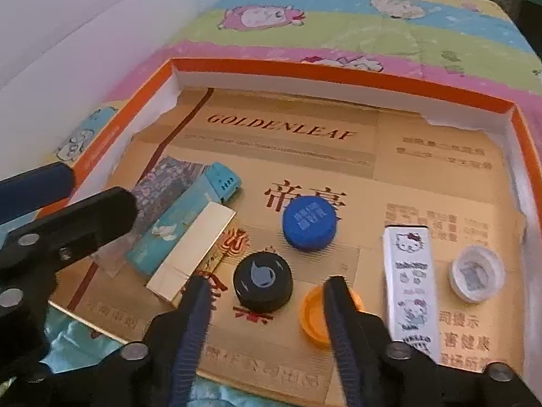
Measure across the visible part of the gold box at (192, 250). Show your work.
True span ≈ 2.4 cm
Edges: (179, 240), (215, 268)
Apparent span = √((215 - 179)² + (268 - 240)²) = 46 px
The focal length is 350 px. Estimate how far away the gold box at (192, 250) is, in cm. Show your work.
Distance = focal length · true span / apparent span = 350 · 2.4 / 46 = 18.3 cm
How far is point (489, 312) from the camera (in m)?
0.149
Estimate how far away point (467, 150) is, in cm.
22.3
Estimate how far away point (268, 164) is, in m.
0.224
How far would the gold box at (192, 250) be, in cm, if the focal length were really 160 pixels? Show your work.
Distance = focal length · true span / apparent span = 160 · 2.4 / 46 = 8.3 cm
